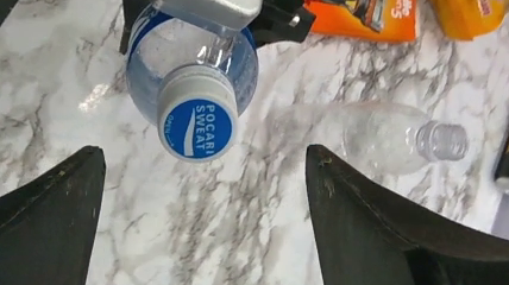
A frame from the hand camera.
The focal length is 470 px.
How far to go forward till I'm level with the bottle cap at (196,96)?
2.3 centimetres in the pointing direction.
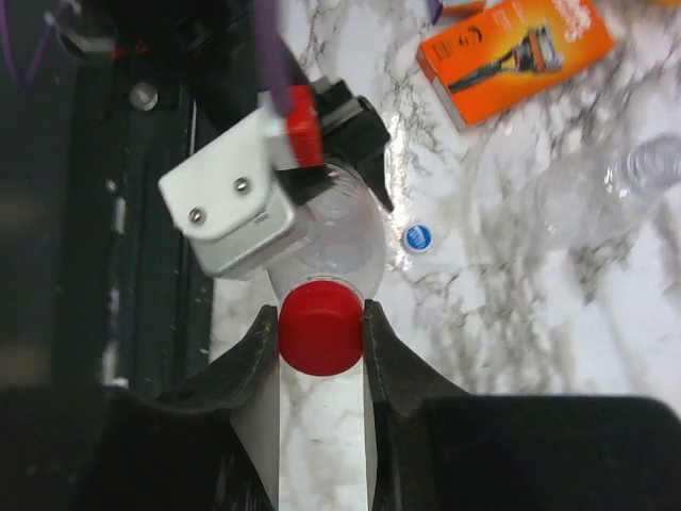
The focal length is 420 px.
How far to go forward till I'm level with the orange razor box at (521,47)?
35.3 centimetres in the pointing direction.
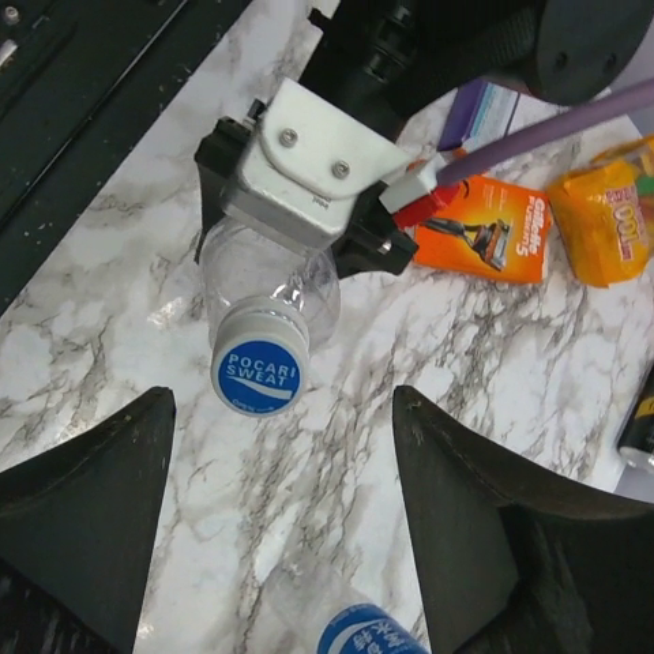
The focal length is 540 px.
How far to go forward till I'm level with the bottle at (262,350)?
1.7 centimetres in the pointing direction.
